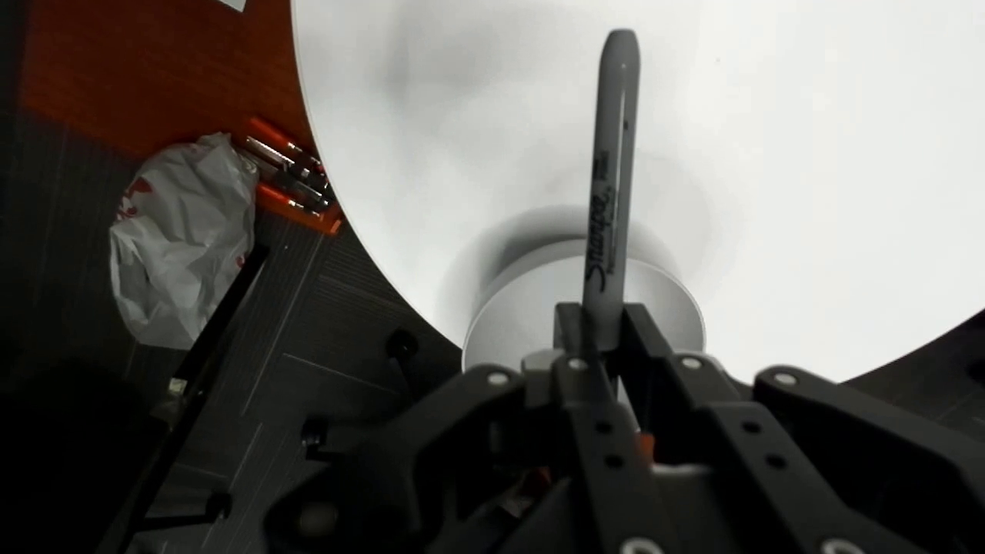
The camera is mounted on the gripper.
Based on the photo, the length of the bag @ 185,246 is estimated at 36.5 centimeters.
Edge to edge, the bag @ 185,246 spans 24.0 centimeters.
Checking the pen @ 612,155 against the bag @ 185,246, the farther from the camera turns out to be the bag.
